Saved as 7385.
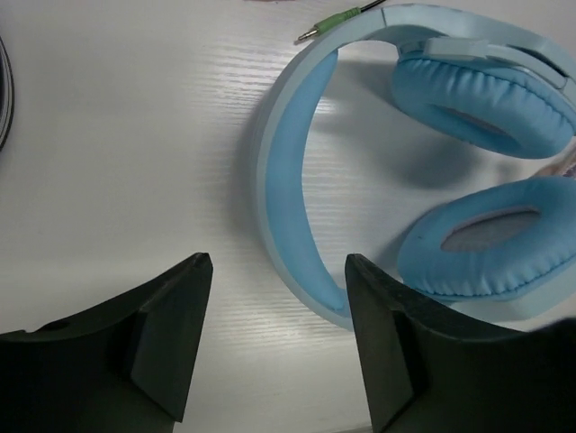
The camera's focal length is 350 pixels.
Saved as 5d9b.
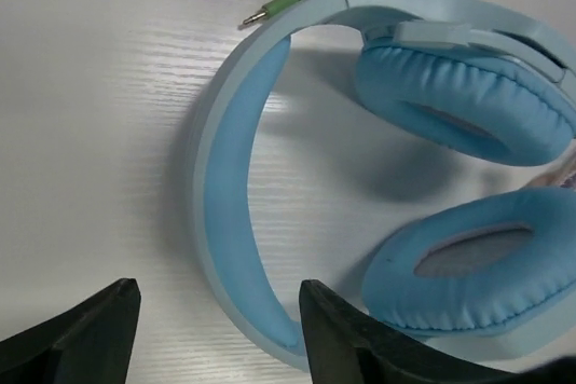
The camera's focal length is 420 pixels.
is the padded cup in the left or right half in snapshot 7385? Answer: right
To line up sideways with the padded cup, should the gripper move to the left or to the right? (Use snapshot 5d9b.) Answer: right
